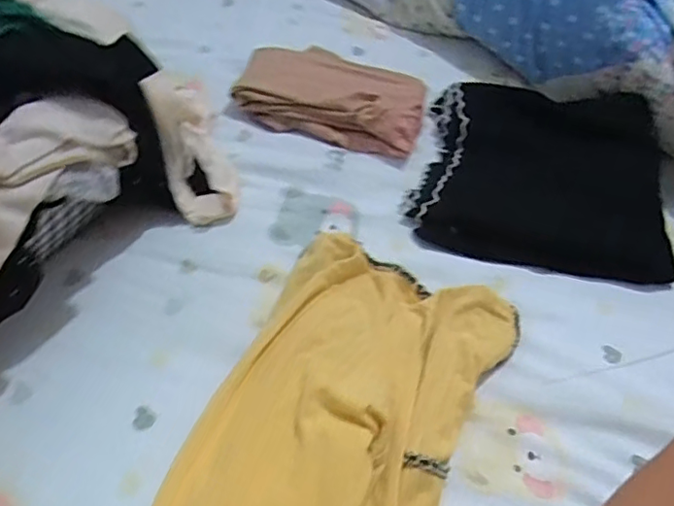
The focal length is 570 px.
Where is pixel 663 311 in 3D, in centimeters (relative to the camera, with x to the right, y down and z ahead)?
(34.7, 6.2, 60.9)

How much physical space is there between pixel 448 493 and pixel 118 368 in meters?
0.302

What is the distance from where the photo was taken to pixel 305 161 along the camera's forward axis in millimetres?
704

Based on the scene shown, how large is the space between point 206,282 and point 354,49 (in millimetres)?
492

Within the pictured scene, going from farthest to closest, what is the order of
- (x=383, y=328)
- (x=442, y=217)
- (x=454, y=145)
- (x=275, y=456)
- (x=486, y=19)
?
(x=486, y=19) > (x=454, y=145) > (x=442, y=217) > (x=383, y=328) > (x=275, y=456)

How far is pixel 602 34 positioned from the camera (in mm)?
712

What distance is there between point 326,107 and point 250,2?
1.129 ft

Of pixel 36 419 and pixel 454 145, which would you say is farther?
pixel 454 145

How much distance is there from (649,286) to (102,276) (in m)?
0.582

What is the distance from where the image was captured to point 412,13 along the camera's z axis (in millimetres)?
924

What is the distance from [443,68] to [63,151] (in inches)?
24.85

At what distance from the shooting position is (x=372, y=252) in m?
0.627

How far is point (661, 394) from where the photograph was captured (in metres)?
0.537

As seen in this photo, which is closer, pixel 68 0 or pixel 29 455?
pixel 29 455

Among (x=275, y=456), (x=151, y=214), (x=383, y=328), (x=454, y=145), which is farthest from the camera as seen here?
(x=454, y=145)

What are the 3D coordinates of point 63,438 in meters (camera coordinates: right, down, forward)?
(-0.222, 0.151, 0.454)

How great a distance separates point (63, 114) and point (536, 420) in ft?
1.556

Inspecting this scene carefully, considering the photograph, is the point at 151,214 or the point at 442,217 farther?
the point at 442,217

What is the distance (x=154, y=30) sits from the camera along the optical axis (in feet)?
2.887

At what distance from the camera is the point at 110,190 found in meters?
0.475

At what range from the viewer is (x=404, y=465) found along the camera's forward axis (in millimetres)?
450

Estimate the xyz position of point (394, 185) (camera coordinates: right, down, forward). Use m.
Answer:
(0.071, -0.083, 0.697)

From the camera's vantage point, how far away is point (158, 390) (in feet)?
1.602
